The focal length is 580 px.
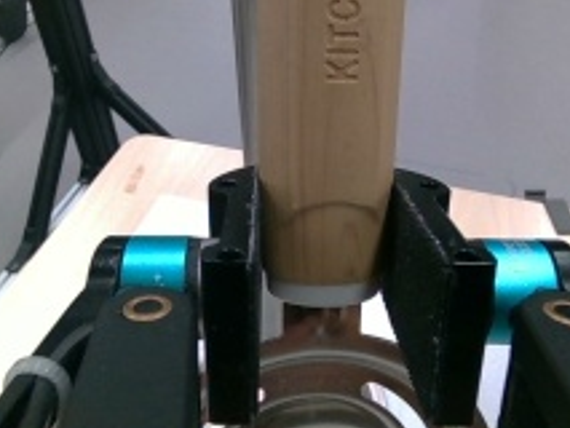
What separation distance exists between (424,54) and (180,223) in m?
1.61

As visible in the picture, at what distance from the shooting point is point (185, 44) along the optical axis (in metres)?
2.00

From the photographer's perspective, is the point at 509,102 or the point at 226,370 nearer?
the point at 226,370

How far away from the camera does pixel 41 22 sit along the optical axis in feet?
3.92

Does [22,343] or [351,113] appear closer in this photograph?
[351,113]

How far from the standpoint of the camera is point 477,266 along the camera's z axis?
7.6 cm

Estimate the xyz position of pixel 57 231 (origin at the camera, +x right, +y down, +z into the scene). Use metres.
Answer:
(-0.218, 0.016, 0.551)

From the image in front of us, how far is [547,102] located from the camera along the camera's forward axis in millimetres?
1731

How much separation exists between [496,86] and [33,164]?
1384mm

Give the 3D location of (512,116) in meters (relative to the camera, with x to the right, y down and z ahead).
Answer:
(0.656, -0.284, 1.686)

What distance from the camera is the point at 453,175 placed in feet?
4.96

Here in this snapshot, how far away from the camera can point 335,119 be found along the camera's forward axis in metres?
0.09

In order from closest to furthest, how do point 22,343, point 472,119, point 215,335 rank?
point 215,335
point 22,343
point 472,119

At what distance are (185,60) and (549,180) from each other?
1174mm

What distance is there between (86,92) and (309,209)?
4.329 feet

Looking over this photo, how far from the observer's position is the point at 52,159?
1.30 meters

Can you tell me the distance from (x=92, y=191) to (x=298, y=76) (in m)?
0.54

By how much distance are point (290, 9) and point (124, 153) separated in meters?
0.58

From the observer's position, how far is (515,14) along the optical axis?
212.6 centimetres

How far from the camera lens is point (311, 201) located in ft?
0.32

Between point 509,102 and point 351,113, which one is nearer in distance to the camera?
point 351,113

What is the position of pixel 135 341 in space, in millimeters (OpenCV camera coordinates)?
(-16, 14, 63)

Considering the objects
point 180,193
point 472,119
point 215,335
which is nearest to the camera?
point 215,335
